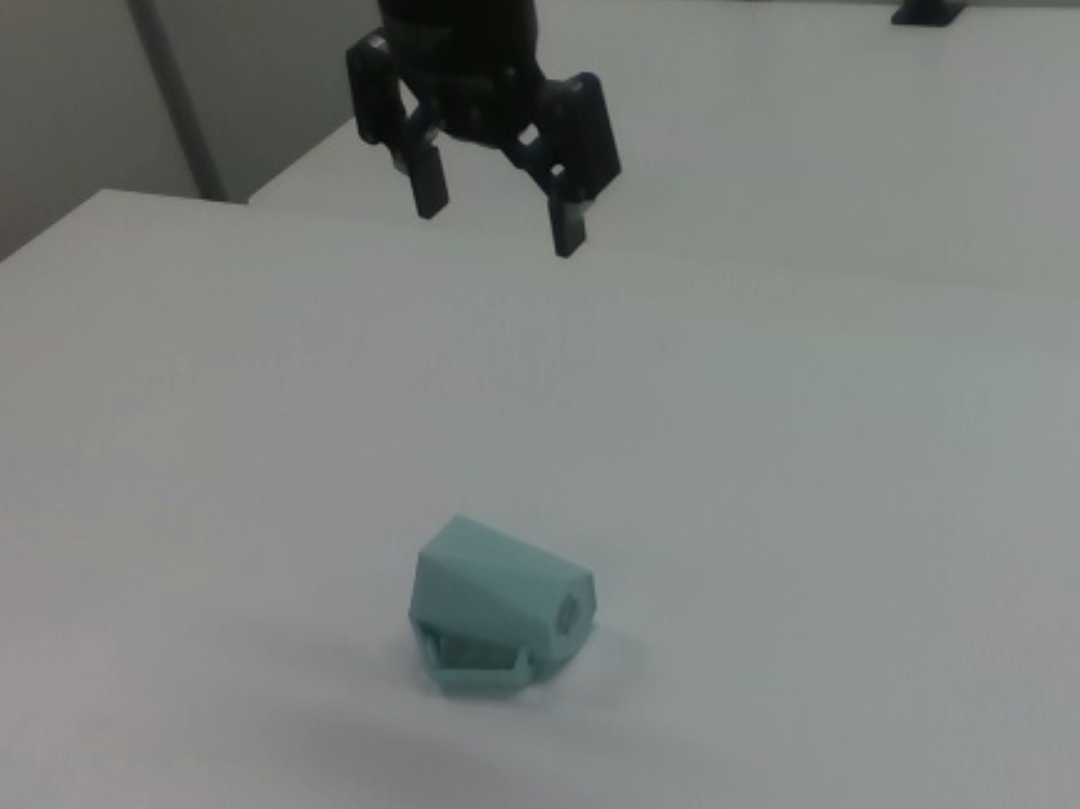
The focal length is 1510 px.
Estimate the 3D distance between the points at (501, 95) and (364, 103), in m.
0.10
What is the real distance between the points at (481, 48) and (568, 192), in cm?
9.0
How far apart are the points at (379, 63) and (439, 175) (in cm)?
7.4
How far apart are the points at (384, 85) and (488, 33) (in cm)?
10.7
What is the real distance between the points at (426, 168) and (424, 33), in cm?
12.4
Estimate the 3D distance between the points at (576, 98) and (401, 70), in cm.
10.5
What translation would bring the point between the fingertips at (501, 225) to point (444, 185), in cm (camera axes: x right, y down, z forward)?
-3.4, -2.4, 1.8
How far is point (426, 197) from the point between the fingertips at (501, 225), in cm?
4.5
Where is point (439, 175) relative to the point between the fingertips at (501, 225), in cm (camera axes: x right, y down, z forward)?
-3.6, -2.8, 1.1
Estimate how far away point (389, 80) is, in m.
0.79
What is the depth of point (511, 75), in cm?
73.5
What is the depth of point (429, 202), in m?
0.83
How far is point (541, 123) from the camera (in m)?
0.78
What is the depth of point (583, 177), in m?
0.75
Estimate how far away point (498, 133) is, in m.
0.75
